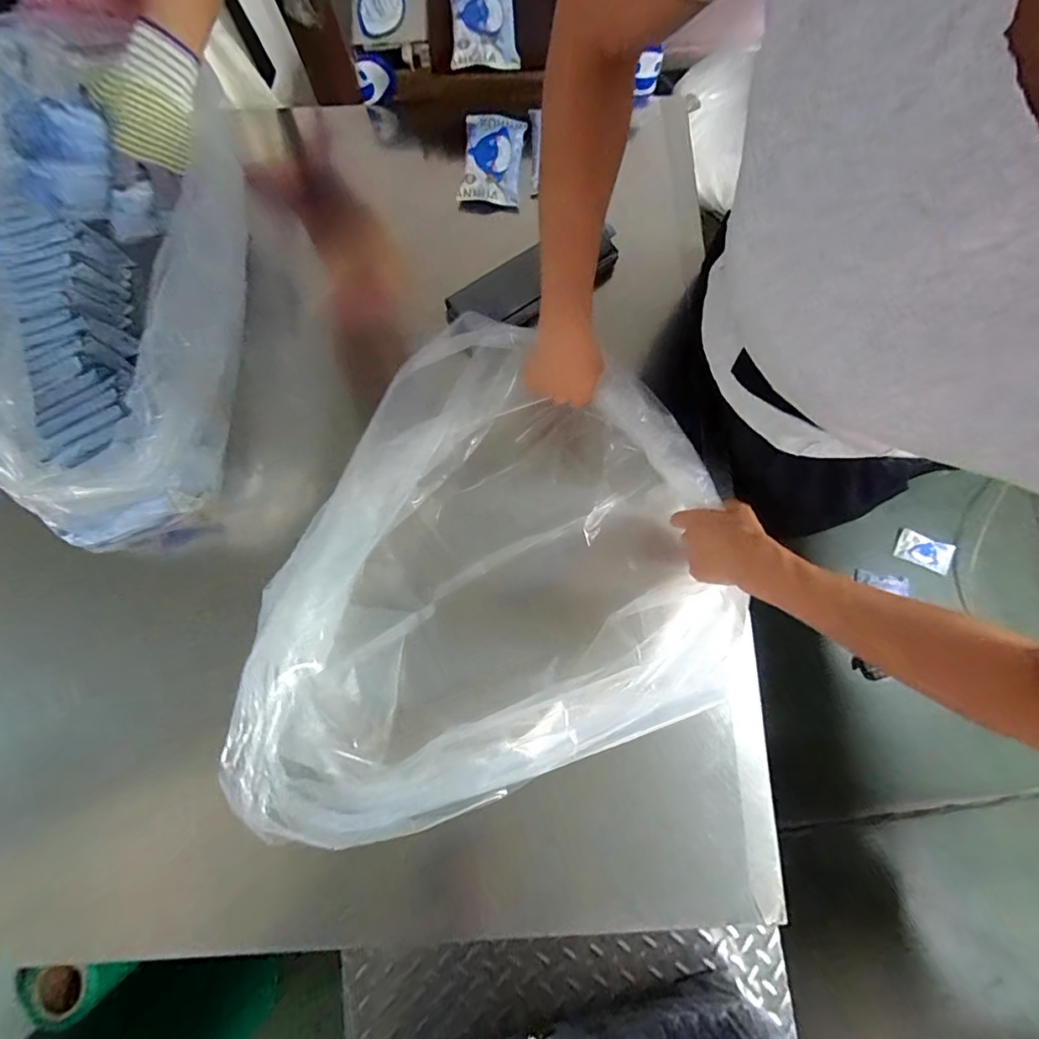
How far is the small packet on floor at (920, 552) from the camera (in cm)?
135.5
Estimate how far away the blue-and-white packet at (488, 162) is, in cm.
68.3
